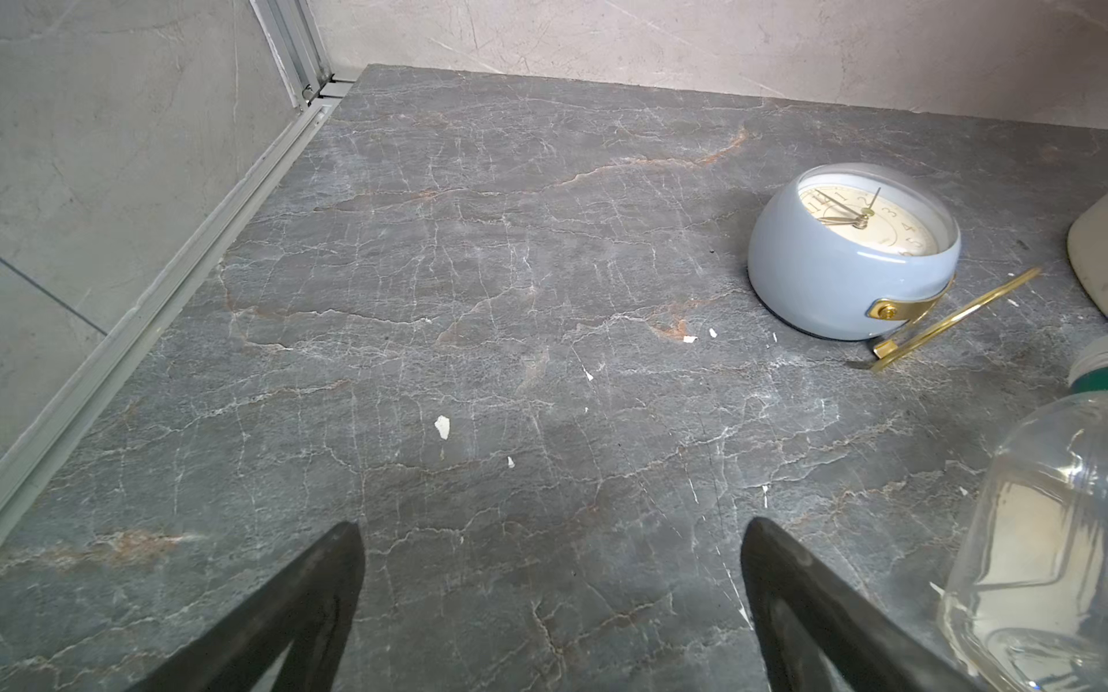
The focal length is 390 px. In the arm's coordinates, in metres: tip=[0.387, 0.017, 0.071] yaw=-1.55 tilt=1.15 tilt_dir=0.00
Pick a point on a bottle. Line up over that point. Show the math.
Bottle: pixel (1010, 632)
Going straight down, the gripper lands at: (546, 589)
Error right in the image ≈ 0.166 m
Error up in the image ≈ -0.014 m
Image right, in the arm's axes = (cos(yaw), sin(yaw)) = (cos(-1.55), sin(-1.55)) = (0.021, -1.000)
Image up, in the arm's axes = (-sin(yaw), cos(yaw)) = (1.000, 0.021)
Move = error right × image right + error up × image up = 0.166 × (0.021, -1.000) + (-0.014) × (1.000, 0.021) = (-0.011, -0.166) m
Target = tip + move = (0.387, 0.017) + (-0.011, -0.166) = (0.376, -0.149) m
Distance to move = √((-0.011)² + (-0.166)²) = 0.166 m
Lined up before moving (within 0.02 m)? 0.166 ≥ 0.02, so no
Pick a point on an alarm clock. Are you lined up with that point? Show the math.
Alarm clock: pixel (856, 241)
Going straight down, the gripper lands at: (546, 589)
Error right in the image ≈ 0.145 m
Error up in the image ≈ 0.122 m
Image right, in the arm's axes = (cos(yaw), sin(yaw)) = (cos(-1.55), sin(-1.55)) = (0.021, -1.000)
Image up, in the arm's axes = (-sin(yaw), cos(yaw)) = (1.000, 0.021)
Move = error right × image right + error up × image up = 0.145 × (0.021, -1.000) + 0.122 × (1.000, 0.021) = (0.125, -0.142) m
Target = tip + move = (0.387, 0.017) + (0.125, -0.142) = (0.512, -0.125) m
Distance to move = √(0.125² + (-0.142)²) = 0.189 m
Lined up (within 0.02 m)? 0.189 ≥ 0.02, so no
